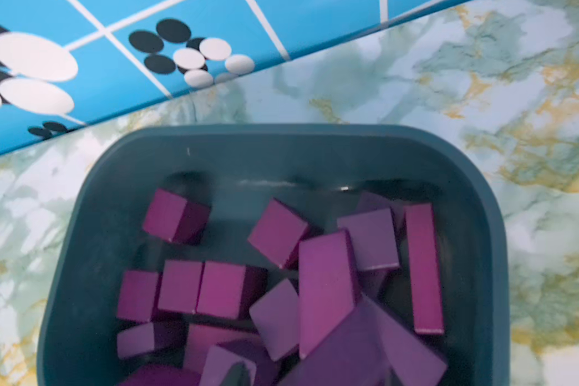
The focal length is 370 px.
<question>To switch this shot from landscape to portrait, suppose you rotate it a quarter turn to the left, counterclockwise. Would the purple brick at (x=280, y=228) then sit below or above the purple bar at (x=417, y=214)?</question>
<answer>below</answer>
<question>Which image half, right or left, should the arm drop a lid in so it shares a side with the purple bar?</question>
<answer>right</answer>
